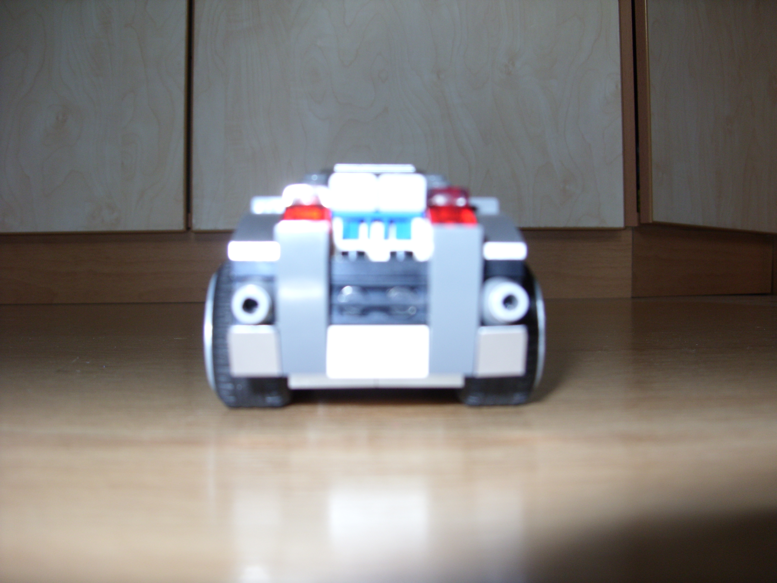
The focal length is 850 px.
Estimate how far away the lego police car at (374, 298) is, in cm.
20.6
